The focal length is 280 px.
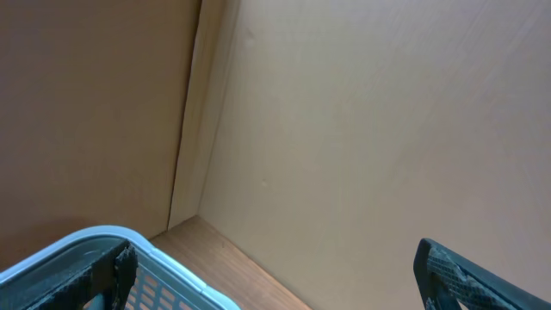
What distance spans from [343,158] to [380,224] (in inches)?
6.22

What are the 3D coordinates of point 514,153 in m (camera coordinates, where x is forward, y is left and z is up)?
(0.421, -0.364, 0.003)

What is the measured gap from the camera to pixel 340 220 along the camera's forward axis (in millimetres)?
627

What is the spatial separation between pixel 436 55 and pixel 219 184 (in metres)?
0.612

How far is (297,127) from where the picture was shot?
2.024 ft

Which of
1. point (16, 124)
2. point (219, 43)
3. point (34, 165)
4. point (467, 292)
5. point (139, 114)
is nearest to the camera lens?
point (467, 292)

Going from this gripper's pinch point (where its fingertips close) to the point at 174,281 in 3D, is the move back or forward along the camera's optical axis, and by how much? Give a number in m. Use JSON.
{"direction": "forward", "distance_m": 0.303}

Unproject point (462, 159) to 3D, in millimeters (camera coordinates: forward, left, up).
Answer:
(461, -311, -7)

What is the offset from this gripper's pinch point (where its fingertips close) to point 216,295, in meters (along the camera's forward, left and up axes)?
(0.288, 0.081, -0.160)

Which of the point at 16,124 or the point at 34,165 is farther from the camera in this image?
the point at 34,165

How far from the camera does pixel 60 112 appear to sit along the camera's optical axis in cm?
44.4

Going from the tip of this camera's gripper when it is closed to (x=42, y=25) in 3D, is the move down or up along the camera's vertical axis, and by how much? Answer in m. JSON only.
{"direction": "up", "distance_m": 0.211}

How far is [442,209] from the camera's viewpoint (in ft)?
1.648

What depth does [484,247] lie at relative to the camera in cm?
48.2

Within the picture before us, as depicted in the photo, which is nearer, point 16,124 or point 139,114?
point 16,124

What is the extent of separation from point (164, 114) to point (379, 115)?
0.445 meters

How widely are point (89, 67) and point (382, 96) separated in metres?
0.496

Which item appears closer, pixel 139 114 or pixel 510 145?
pixel 510 145

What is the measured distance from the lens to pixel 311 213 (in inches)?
26.18

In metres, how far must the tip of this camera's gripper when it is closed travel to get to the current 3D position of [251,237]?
0.739

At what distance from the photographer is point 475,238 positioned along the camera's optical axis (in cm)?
48.6

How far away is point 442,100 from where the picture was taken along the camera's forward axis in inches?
17.82

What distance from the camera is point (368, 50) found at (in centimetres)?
49.1

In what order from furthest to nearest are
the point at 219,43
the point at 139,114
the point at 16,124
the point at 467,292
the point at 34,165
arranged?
the point at 219,43
the point at 139,114
the point at 34,165
the point at 16,124
the point at 467,292

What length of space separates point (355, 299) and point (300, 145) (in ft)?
1.297

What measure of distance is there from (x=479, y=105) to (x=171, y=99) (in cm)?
57.2

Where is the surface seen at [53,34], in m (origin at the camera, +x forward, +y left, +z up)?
(0.390, 0.314, 0.171)
